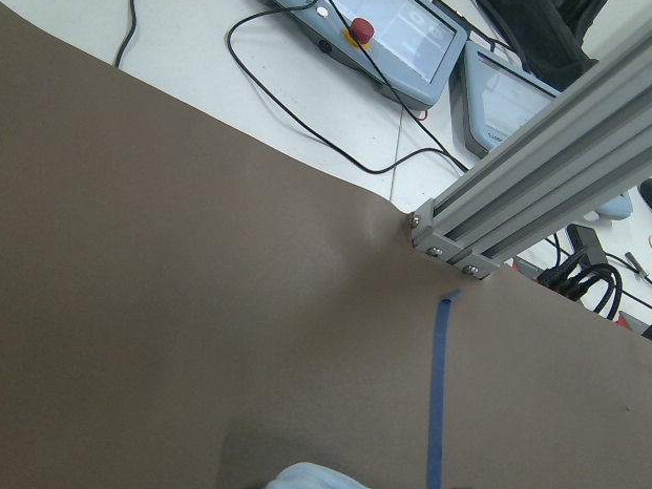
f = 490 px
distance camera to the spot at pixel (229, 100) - 486 mm.
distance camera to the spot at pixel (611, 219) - 740 mm.
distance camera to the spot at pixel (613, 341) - 414 mm.
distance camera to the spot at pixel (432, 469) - 273 mm.
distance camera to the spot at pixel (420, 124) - 594 mm.
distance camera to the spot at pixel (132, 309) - 238 mm.
